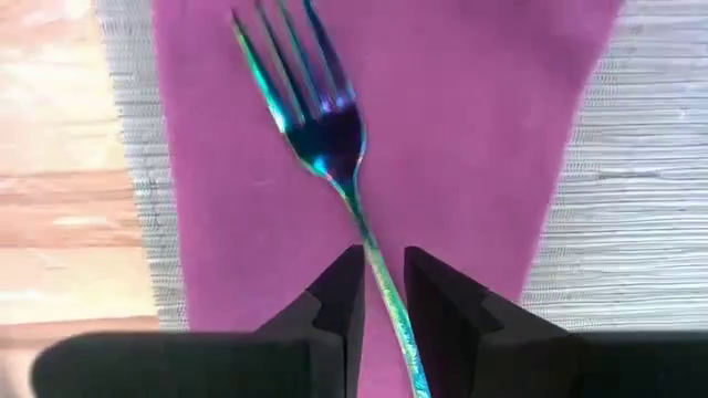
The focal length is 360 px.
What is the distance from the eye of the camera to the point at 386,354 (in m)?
0.146

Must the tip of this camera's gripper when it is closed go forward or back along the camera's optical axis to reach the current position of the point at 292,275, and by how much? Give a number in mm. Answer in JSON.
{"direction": "forward", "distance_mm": 23}

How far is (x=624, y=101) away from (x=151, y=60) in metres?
0.153

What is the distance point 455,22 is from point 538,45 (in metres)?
0.028

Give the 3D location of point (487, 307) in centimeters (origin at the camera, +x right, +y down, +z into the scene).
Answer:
(2.5, 2.0, 6.7)

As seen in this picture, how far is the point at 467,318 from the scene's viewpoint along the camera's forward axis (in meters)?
0.063

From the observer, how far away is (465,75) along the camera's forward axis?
11.3 centimetres

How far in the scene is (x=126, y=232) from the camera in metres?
0.125

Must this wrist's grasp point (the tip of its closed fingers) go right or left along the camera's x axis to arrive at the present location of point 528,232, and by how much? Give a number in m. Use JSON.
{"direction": "right", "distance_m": 0.053}

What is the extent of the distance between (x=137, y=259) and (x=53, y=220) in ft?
0.098

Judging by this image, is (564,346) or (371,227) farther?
(371,227)

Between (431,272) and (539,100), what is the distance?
0.238ft

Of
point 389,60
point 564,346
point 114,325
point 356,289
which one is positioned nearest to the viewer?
point 564,346

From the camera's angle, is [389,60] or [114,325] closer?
[389,60]

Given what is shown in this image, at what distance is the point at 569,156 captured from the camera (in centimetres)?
12.5

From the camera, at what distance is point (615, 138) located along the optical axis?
12.3 cm

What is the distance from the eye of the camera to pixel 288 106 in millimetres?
113

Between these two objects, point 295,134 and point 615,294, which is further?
point 615,294

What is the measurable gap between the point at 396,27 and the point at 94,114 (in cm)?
9.8

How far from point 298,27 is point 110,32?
0.055m

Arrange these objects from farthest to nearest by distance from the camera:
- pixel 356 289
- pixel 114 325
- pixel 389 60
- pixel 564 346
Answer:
pixel 114 325
pixel 389 60
pixel 356 289
pixel 564 346

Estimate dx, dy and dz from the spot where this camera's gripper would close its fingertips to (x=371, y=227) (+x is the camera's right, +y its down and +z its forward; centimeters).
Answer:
(-0.5, -1.1, 1.8)

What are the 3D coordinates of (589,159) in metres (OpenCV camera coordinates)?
(0.082, -0.015, 0.125)

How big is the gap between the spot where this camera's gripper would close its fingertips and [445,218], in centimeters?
3.2

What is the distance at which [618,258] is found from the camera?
5.51 inches

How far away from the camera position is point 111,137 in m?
0.114

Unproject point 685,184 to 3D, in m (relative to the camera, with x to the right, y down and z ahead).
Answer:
(0.121, -0.007, 0.131)
